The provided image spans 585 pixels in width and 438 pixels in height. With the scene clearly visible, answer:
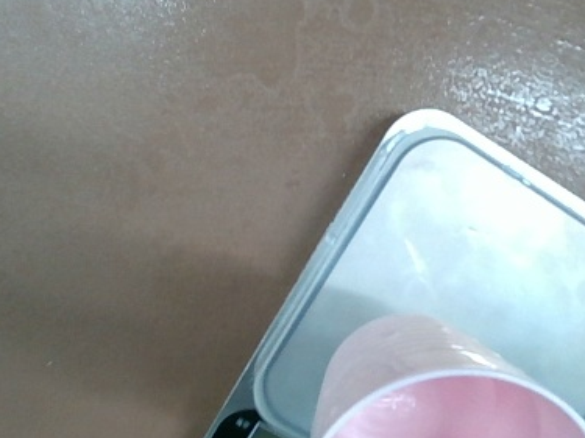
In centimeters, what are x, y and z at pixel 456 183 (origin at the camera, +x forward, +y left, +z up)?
(23.7, -6.5, 1.4)

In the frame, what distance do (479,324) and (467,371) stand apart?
0.113 m

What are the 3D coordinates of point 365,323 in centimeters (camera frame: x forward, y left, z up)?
(24.7, -3.1, -4.4)

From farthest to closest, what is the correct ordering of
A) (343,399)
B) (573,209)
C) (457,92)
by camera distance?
(457,92) > (573,209) > (343,399)

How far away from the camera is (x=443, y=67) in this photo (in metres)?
0.269

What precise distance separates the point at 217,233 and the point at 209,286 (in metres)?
0.026

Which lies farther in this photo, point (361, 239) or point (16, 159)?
point (16, 159)

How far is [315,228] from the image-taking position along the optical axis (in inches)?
11.06

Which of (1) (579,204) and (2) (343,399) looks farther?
(1) (579,204)

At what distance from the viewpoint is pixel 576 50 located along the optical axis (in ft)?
0.871

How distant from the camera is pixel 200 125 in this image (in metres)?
0.276

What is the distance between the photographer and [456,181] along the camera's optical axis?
237 mm

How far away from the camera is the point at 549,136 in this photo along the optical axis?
271mm

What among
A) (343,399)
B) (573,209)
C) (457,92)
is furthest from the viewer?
(457,92)

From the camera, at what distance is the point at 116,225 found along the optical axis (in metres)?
0.284

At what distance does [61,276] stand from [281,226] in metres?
0.105

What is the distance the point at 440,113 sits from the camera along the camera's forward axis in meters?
0.250

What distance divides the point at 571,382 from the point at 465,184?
0.099 meters

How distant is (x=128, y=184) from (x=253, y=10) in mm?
94

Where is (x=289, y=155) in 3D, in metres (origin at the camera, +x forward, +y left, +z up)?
(0.277, 0.001, 0.028)

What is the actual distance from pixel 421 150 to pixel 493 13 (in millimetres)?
78

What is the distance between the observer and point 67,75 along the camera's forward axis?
0.275m

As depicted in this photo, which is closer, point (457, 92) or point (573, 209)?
point (573, 209)
